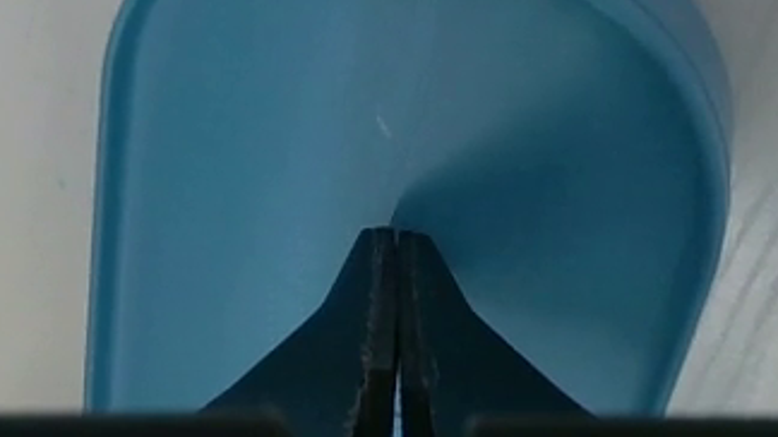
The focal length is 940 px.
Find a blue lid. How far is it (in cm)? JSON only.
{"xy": [481, 73], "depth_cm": 13.5}
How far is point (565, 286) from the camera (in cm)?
14.2
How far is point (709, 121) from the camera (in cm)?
12.7
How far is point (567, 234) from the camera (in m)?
0.139
